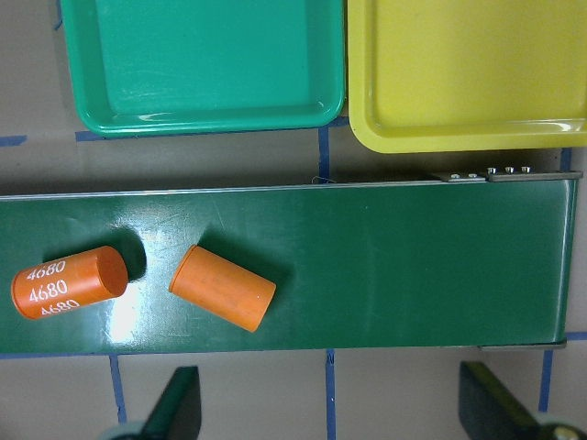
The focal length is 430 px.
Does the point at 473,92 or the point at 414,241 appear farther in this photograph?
the point at 473,92

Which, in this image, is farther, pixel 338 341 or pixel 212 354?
pixel 212 354

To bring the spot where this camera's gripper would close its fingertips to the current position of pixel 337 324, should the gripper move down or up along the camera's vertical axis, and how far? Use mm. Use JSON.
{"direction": "down", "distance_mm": 39}

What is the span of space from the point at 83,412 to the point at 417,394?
0.39m

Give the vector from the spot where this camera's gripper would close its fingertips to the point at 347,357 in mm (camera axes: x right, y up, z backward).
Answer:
(45, -94, -312)

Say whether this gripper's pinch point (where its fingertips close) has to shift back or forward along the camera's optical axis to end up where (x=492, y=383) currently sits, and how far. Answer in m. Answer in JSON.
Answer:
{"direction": "back", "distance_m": 0.033}

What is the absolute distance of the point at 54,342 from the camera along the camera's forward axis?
40.5cm

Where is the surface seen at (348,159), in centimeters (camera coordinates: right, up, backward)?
(5.2, 6.1, -42.6)

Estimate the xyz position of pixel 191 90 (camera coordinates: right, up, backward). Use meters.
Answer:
(-0.101, 0.126, -0.415)

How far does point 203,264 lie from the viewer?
360mm

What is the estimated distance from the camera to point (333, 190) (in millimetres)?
364

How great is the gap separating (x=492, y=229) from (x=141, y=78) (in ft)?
1.16

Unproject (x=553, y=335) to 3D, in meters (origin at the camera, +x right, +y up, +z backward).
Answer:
(0.234, -0.104, -0.385)

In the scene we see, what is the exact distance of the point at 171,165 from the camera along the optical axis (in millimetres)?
434

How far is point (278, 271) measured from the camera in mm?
383

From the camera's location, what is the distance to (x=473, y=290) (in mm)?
380

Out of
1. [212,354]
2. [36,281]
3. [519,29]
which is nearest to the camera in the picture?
[36,281]

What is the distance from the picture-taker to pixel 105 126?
0.41 m

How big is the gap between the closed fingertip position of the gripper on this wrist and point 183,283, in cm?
22.4

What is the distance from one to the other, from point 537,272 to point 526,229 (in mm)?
41

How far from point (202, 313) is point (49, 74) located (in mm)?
279

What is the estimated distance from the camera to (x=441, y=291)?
381mm

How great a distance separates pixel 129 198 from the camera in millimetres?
372

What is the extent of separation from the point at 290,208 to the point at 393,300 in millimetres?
125

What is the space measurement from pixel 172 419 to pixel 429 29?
39.5cm

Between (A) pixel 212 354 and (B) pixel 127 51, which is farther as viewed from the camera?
(A) pixel 212 354

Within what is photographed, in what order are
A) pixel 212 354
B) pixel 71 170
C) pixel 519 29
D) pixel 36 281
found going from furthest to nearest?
1. pixel 212 354
2. pixel 71 170
3. pixel 519 29
4. pixel 36 281
